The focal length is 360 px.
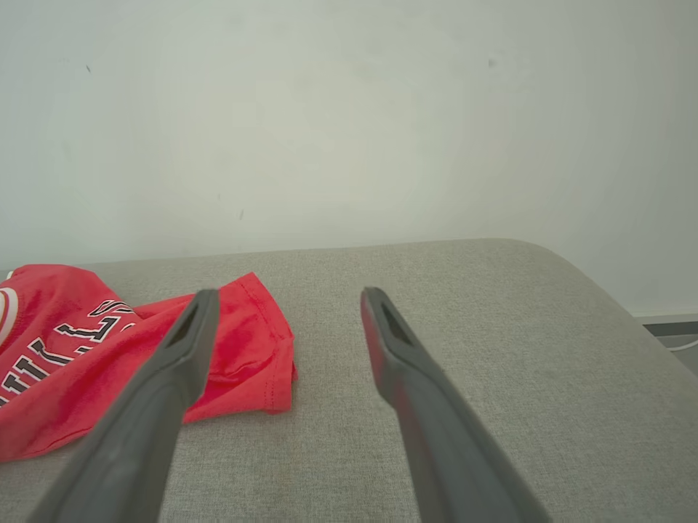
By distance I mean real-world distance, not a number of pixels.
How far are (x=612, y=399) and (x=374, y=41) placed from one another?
0.47 metres

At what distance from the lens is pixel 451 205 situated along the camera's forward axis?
23.58 inches

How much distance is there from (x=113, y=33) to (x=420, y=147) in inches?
17.77

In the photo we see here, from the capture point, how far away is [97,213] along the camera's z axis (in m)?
0.55

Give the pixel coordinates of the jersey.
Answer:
(56, 363)

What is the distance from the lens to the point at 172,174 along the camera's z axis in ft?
1.75

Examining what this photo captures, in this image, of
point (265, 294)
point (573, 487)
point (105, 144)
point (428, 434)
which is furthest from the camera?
point (105, 144)

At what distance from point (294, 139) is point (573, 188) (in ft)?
1.45

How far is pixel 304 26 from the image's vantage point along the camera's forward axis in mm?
469

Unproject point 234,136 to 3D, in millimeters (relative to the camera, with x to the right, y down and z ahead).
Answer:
(-170, -186, 518)

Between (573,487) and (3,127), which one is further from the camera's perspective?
(3,127)

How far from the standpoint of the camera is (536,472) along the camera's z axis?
21.5 centimetres

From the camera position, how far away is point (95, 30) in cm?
44.1

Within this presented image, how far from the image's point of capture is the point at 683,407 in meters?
0.26

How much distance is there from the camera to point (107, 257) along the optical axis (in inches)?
22.96

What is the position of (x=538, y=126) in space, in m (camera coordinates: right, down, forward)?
(0.269, -0.193, 0.552)

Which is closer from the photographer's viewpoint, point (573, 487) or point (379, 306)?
point (379, 306)

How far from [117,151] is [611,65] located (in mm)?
710
